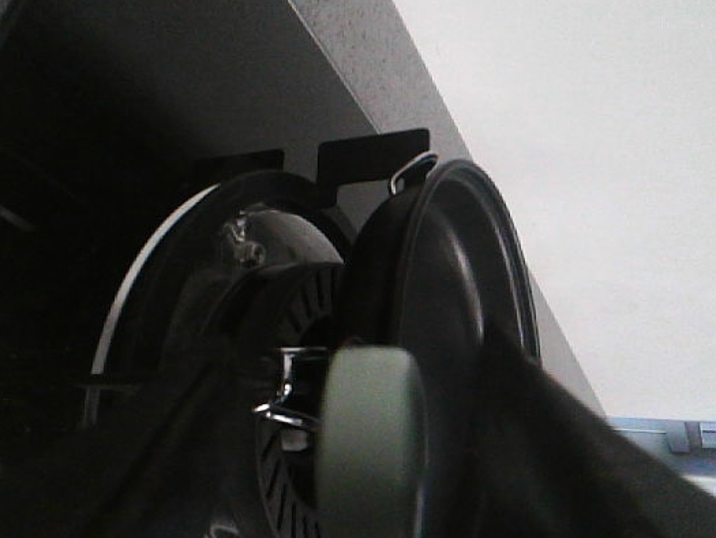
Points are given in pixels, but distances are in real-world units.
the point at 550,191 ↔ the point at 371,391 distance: 527mm.
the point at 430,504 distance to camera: 240mm.
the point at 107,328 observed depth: 189mm.
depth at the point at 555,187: 577mm.
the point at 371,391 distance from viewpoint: 91mm.
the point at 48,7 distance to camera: 187mm.
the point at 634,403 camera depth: 1115mm.
